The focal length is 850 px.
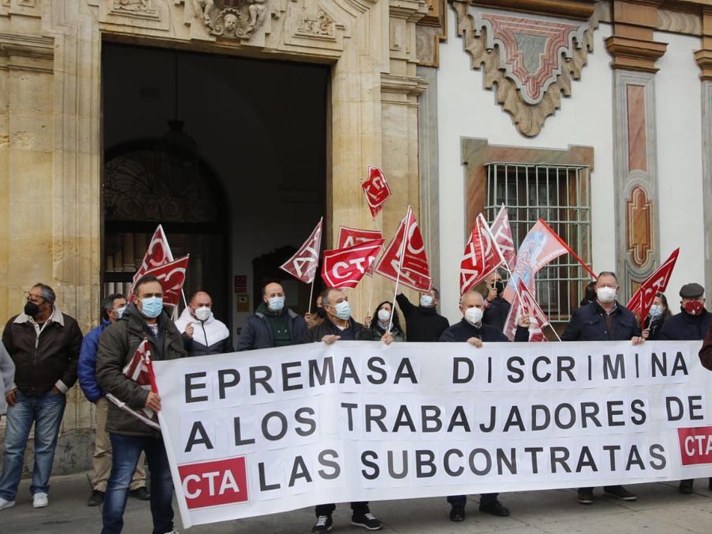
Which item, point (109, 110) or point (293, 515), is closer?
point (293, 515)

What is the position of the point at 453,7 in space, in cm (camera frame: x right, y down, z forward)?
(111, -295, 967)

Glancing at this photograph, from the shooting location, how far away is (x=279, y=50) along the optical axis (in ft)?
28.8

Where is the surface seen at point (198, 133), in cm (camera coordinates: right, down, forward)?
(-247, -209, 1347)

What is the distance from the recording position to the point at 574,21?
33.6ft

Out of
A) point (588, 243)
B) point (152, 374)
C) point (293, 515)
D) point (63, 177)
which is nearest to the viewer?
point (152, 374)

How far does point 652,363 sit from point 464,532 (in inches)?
83.3

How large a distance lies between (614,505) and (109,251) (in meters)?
8.85

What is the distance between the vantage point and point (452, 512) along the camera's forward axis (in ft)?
20.3

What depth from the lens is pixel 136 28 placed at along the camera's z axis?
27.2 feet

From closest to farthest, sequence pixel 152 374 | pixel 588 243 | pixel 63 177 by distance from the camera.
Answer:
pixel 152 374
pixel 63 177
pixel 588 243

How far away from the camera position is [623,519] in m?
6.15

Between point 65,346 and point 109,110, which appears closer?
point 65,346

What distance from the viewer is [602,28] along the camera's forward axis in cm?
1037

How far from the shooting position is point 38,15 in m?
7.95

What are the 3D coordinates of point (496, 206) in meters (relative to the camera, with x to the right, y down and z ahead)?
(1.60, -0.69, 9.69)

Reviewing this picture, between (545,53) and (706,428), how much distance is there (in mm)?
5058

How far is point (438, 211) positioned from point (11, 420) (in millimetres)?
4830

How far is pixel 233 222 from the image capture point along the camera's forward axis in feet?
44.3

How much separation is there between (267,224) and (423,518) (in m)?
8.12

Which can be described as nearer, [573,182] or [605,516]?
[605,516]

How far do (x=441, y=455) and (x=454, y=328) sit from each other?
98 centimetres

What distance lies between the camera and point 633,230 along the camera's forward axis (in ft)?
33.9
